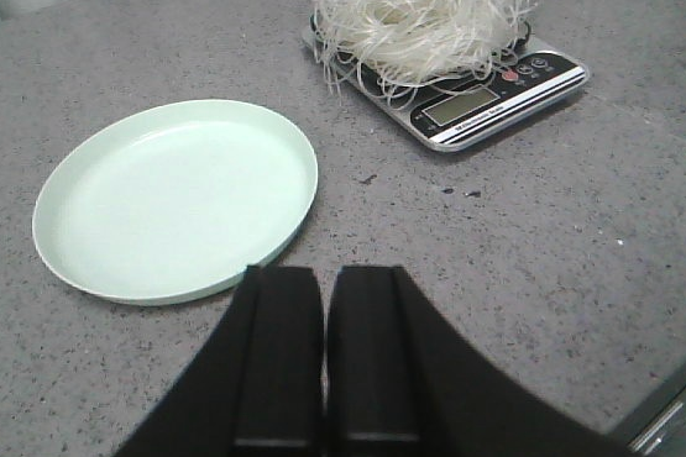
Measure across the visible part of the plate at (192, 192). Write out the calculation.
Real size ~ 18.2 cm
Edges: (37, 249), (315, 157)
Size in pixels = sqrt((315 - 37)**2 + (249 - 157)**2) = 293 px
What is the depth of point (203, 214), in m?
0.402
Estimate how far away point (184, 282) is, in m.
0.361
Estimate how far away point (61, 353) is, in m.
0.335
